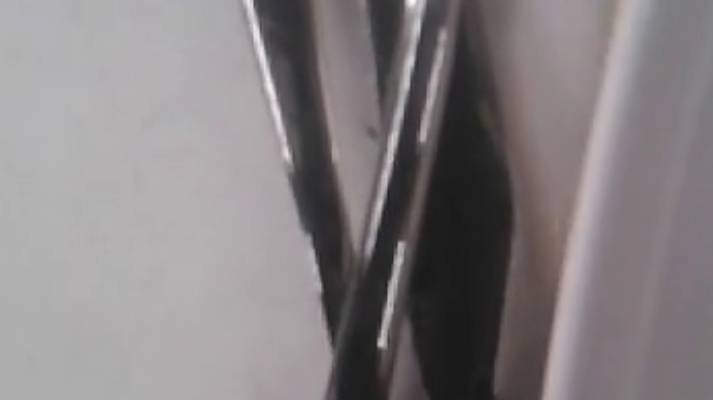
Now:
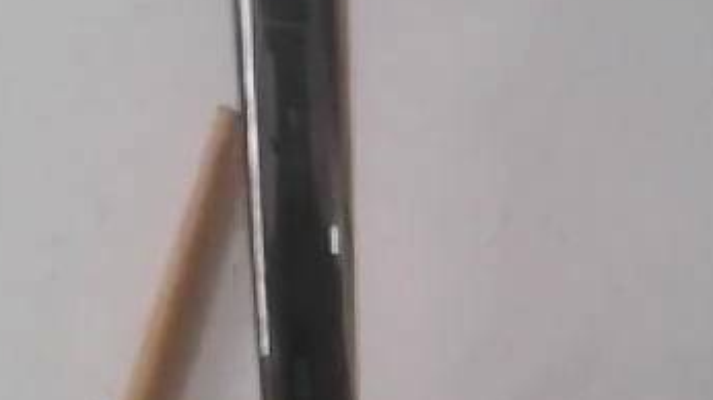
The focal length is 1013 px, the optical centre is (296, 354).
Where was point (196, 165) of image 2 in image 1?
out of view
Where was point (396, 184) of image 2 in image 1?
out of view
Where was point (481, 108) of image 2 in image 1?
out of view
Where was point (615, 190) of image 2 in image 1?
out of view
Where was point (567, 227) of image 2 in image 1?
out of view
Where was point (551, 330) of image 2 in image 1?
out of view
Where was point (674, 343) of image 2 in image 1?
out of view
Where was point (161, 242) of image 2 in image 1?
out of view
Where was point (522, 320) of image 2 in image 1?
out of view
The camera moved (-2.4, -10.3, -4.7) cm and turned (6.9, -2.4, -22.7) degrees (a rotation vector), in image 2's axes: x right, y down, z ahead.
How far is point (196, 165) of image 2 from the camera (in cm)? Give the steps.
Match in image 1: out of view, so can't triangulate
Estimated depth: about 17.1 cm
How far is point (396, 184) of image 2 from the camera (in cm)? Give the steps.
Match in image 1: out of view, so can't triangulate
Estimated depth: about 16.4 cm
